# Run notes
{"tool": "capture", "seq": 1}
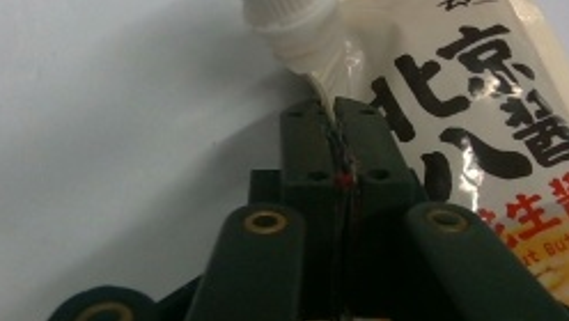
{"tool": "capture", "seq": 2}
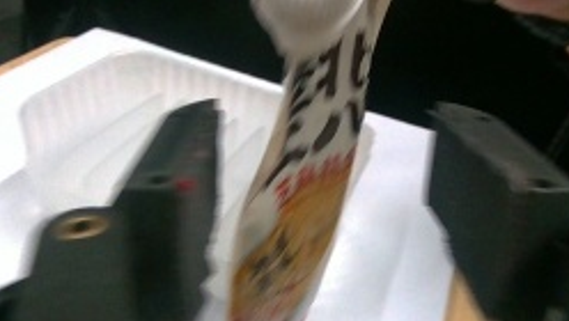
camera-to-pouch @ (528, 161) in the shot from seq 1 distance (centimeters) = 9.9
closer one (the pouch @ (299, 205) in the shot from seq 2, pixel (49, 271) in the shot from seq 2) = pixel (49, 271) in the shot from seq 2
